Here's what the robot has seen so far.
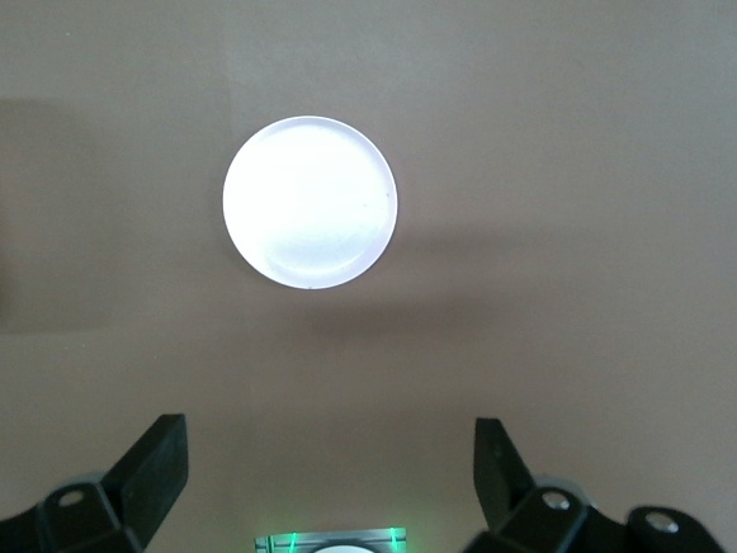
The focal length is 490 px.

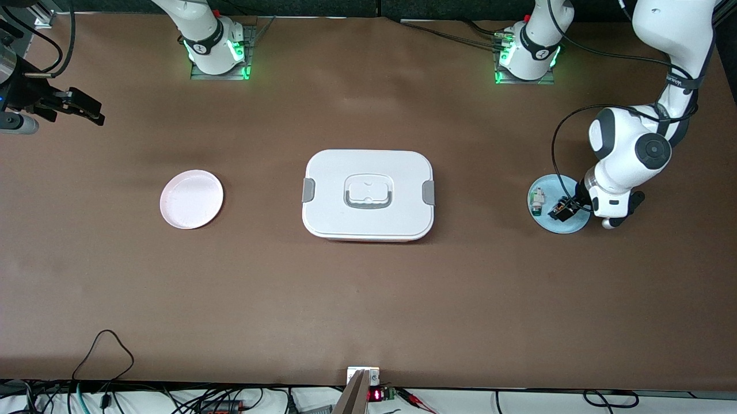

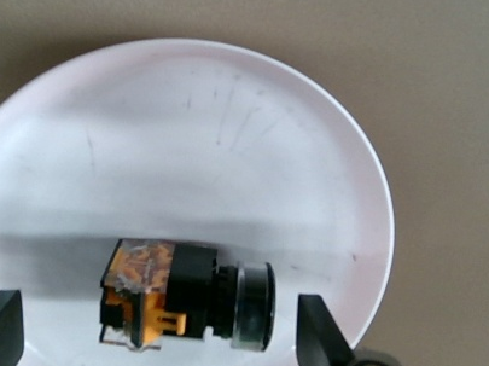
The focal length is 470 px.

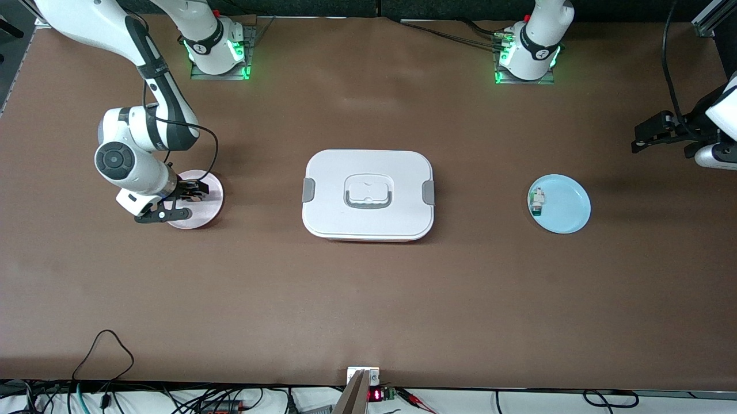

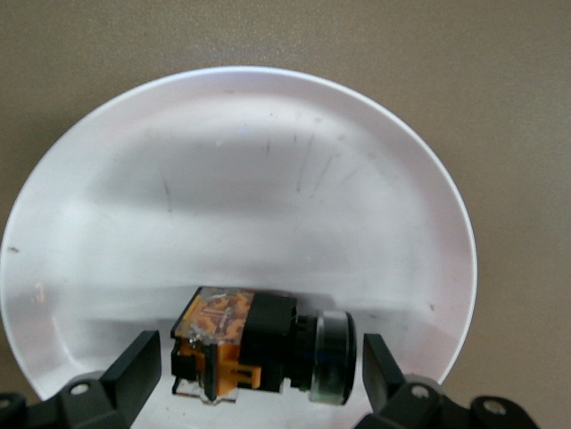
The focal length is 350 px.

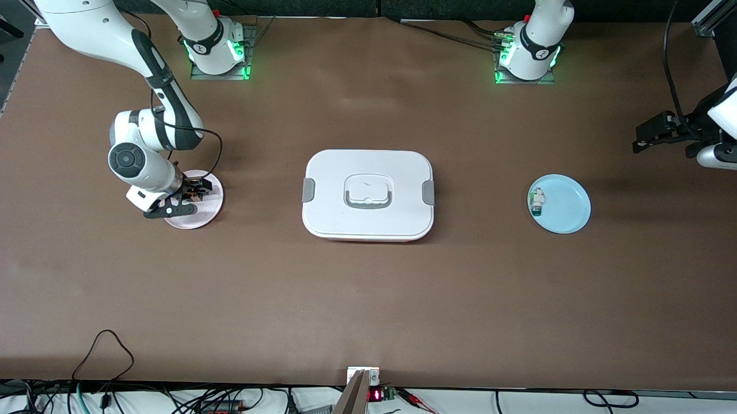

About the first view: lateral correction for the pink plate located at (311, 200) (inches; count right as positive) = -1.9
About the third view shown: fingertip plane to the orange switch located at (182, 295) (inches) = 0.4
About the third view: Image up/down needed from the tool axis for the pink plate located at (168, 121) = up
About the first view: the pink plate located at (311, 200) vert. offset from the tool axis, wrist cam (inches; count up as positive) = 2.8
